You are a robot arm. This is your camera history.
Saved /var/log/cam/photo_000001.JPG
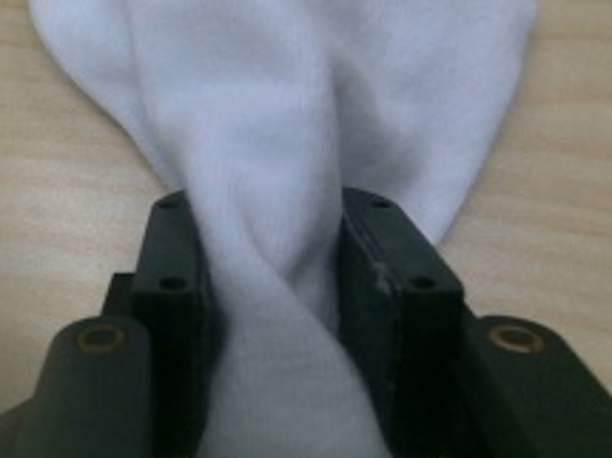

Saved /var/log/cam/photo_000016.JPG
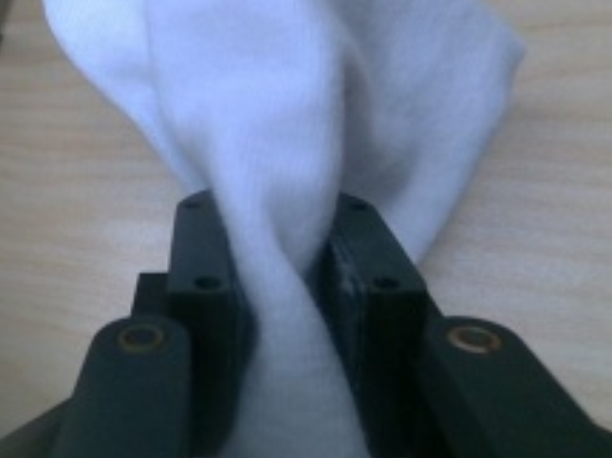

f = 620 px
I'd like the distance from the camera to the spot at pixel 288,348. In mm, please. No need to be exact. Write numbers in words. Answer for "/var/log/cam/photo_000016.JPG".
Eighty-two millimetres
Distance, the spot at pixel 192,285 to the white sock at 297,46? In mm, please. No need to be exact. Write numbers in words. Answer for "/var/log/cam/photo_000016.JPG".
Thirty-six millimetres
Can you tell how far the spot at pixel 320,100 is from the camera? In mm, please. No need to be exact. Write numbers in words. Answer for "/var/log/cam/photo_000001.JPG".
Eighty-eight millimetres
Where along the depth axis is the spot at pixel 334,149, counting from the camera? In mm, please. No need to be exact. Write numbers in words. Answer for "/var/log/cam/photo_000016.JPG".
Eighty-seven millimetres
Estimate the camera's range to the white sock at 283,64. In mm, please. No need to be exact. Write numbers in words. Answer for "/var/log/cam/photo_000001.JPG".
Eighty-seven millimetres
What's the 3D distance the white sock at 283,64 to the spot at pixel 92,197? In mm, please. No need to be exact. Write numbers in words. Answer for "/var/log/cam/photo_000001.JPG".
Forty-seven millimetres
